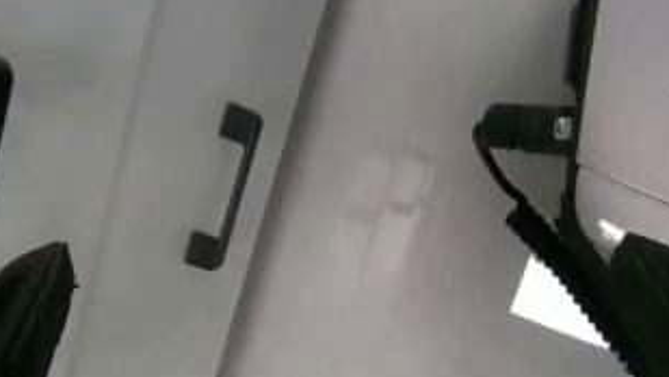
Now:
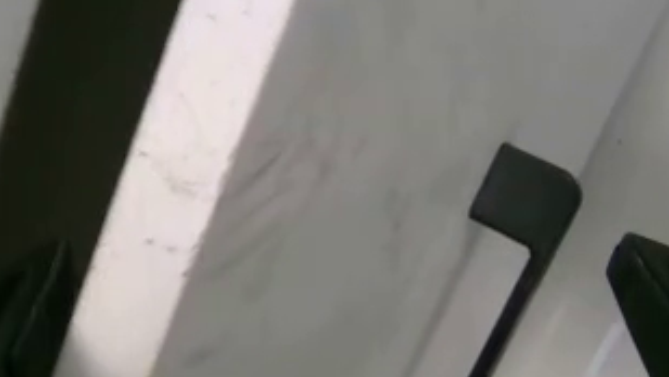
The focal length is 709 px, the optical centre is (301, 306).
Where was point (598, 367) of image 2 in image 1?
[350, 269]
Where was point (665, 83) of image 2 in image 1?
[366, 3]
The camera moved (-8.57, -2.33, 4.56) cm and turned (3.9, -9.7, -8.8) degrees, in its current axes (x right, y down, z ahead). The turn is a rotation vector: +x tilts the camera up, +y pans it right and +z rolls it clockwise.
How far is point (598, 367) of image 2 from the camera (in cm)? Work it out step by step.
Same point in image 1: (350, 269)
Lens distortion: small
With the camera's turn undone = (350, 269) rotated by (-3.9, 9.7, 8.8) degrees = (474, 334)
Disparity in x = 474 - 598 = -124 px
Pixels from centre = 474 - 301 = 173 px
Depth = (focal length × move right - pixels from centre × move ahead) / disparity = (709 × (-8.57) - 173 × 4.56) / (-124) = (-6076.13 - 788.88) / (-124) = -6865.01 / (-124) = 55.4 cm
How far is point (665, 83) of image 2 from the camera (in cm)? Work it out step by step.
Same point in image 1: (366, 3)
Lens distortion: small
With the camera's turn undone = (366, 3) rotated by (-3.9, 9.7, 8.8) degrees = (529, 72)
Disparity in x = 529 - 665 = -136 px
Pixels from centre = 529 - 301 = 228 px
Depth = (focal length × move right - pixels from centre × move ahead) / disparity = (709 × (-8.57) - 228 × 4.56) / (-136) = (-6076.13 - 1039.68) / (-136) = -7115.81 / (-136) = 52.3 cm
